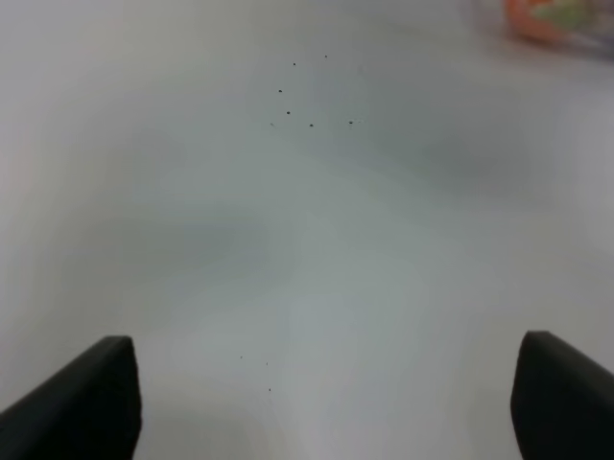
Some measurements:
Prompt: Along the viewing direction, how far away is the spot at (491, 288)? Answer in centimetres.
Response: 41.5 centimetres

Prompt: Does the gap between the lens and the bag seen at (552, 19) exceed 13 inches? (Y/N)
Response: Y

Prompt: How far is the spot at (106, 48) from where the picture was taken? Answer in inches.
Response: 21.6 inches

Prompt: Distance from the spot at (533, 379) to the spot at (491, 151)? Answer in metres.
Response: 0.404 metres

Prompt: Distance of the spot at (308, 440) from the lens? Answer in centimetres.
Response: 35.2 centimetres

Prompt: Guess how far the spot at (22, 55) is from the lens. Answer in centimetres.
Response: 54.0 centimetres

